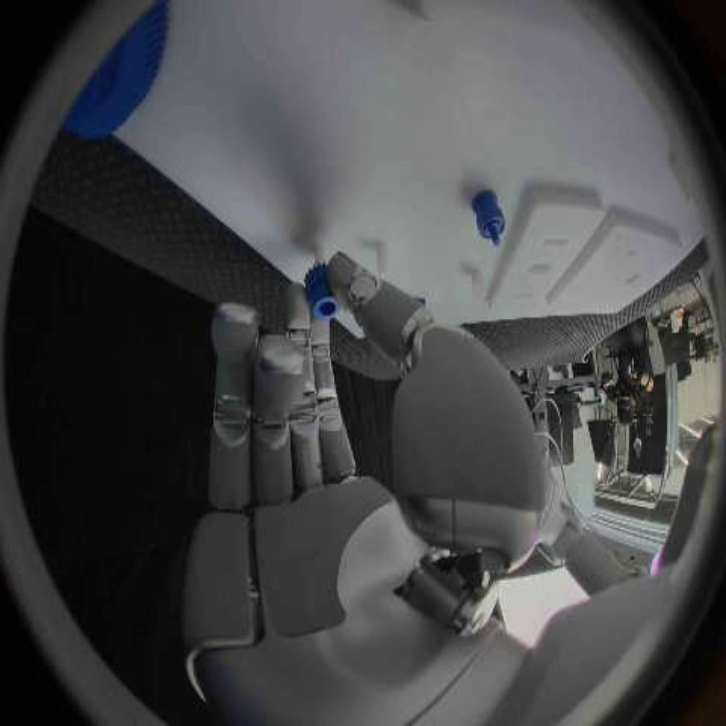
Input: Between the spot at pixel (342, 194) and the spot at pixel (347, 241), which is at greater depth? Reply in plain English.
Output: The spot at pixel (347, 241) is the more distant one.
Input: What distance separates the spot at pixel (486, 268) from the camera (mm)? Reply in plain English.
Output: Approximately 128 mm.
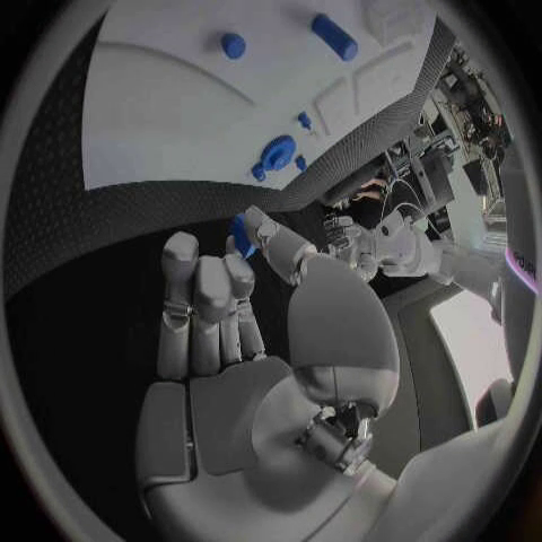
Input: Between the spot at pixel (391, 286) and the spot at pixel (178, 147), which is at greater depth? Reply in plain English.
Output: The spot at pixel (391, 286) is the more distant one.
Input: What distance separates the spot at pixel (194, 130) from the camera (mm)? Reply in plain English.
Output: Approximately 113 mm.
